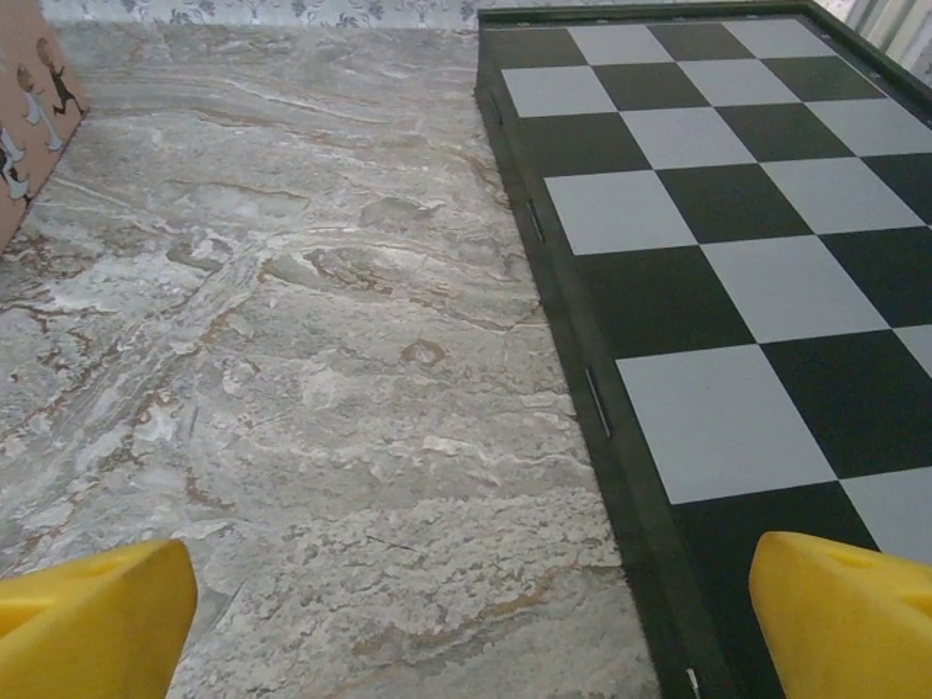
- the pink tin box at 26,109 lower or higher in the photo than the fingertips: higher
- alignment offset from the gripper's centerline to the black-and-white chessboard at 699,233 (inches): 2.9 to the right; 1.1 up
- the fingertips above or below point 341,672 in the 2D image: above
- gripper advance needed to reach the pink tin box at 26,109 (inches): 7.7
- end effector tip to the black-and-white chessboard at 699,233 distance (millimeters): 133
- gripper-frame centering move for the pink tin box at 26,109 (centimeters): 19.1 to the left; 6.2 up
